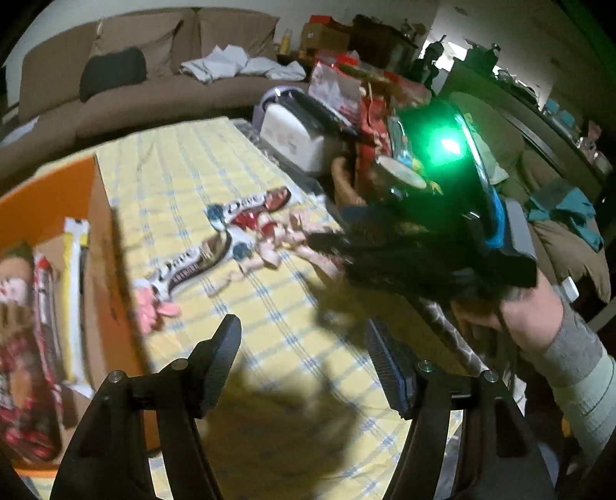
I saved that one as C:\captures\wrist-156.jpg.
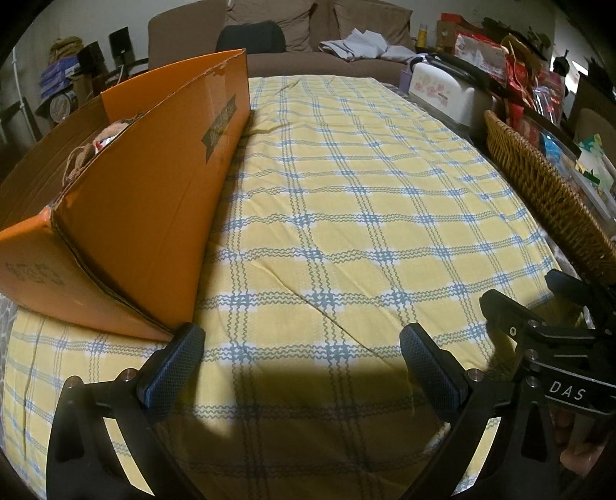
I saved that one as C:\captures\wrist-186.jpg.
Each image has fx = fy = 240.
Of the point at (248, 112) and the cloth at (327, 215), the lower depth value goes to the cloth at (327, 215).
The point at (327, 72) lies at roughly 32.9 inches from the camera.
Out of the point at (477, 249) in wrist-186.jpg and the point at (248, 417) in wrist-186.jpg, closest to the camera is the point at (248, 417) in wrist-186.jpg.
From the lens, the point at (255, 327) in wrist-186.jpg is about 4.5 inches away.
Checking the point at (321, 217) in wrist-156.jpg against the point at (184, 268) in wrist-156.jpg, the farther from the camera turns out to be the point at (321, 217) in wrist-156.jpg.
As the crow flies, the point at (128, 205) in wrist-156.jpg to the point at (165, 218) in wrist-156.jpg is 2.8 inches.
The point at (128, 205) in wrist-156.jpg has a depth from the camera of 10.4 inches.
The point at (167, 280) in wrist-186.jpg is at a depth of 3.6 inches.
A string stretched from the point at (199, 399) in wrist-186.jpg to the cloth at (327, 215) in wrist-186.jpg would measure 5.5 inches.
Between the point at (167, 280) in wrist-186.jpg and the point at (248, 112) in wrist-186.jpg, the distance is 10.1 inches.
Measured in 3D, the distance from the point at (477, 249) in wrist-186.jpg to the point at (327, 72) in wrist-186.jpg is 42.1 inches.
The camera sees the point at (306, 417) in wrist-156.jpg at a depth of 6.8 inches.
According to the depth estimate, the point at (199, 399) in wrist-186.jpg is 3.6 inches from the camera.
